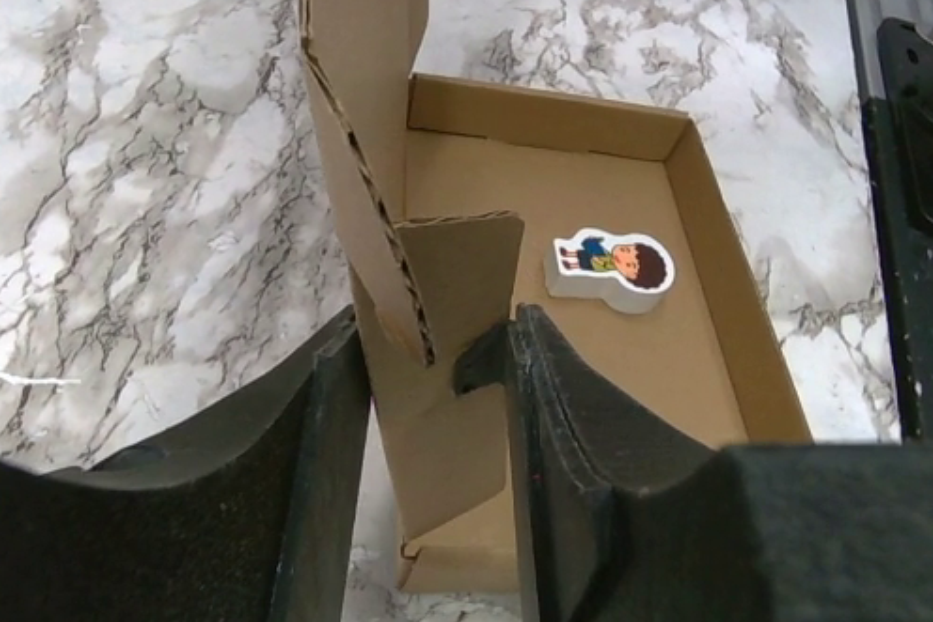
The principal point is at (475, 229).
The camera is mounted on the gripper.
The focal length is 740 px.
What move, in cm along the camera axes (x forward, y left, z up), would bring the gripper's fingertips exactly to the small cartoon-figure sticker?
14.3, -6.7, 0.2
